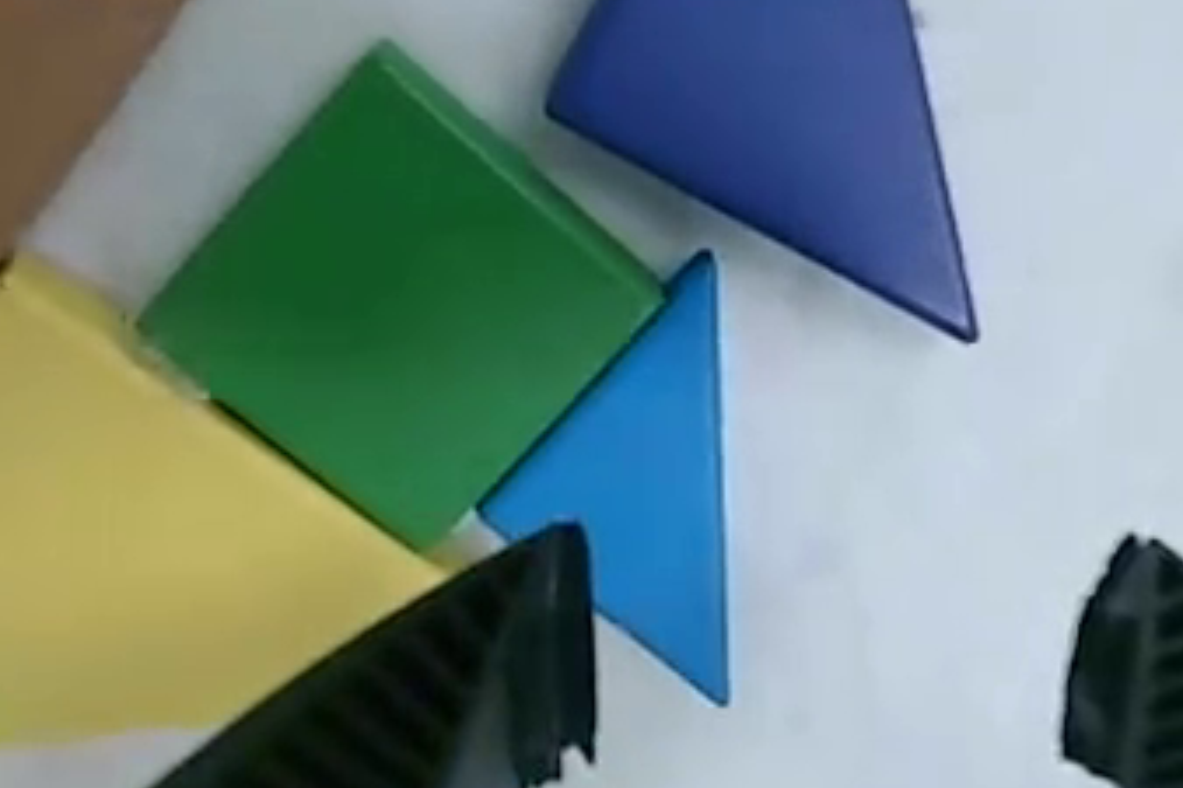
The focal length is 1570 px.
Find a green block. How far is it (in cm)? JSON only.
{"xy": [400, 306], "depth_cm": 14.9}
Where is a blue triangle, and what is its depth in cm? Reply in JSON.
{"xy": [743, 61], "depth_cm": 14.5}
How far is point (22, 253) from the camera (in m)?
0.151
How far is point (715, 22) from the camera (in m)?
0.144
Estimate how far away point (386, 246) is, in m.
0.147
